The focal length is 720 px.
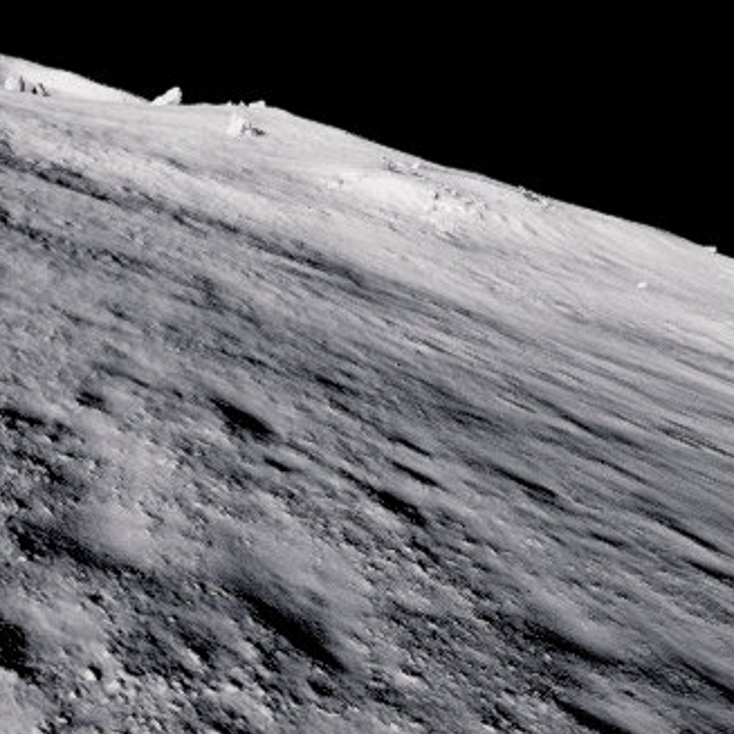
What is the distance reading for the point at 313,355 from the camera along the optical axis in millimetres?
13497

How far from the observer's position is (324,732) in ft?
14.5

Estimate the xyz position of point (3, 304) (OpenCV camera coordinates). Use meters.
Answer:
(-5.45, -0.95, 10.17)

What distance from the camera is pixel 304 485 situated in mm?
7756

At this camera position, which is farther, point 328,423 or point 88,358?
point 328,423

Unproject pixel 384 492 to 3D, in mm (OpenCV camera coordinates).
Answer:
(157, 1363, 8349)

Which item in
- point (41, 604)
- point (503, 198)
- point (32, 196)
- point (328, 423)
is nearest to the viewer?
point (41, 604)

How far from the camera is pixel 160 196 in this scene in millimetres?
33400

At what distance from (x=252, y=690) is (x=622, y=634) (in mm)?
3970

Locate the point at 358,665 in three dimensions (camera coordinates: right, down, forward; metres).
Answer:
(-0.09, 1.99, 5.16)

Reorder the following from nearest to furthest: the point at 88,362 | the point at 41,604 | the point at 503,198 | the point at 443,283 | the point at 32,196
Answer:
1. the point at 41,604
2. the point at 88,362
3. the point at 32,196
4. the point at 443,283
5. the point at 503,198

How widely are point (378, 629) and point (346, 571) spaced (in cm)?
77

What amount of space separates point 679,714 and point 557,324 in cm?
2831

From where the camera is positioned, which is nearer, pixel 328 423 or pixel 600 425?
pixel 328 423

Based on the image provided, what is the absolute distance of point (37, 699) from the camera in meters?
3.83

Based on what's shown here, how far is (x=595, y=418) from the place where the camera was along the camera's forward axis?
16.6 m

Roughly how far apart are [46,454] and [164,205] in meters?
26.4

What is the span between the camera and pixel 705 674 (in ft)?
22.8

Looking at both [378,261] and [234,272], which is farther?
[378,261]

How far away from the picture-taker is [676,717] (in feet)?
19.8

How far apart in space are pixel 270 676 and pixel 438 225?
46753mm

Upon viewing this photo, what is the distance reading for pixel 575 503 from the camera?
10.3 meters

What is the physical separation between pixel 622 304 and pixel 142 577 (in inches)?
1680
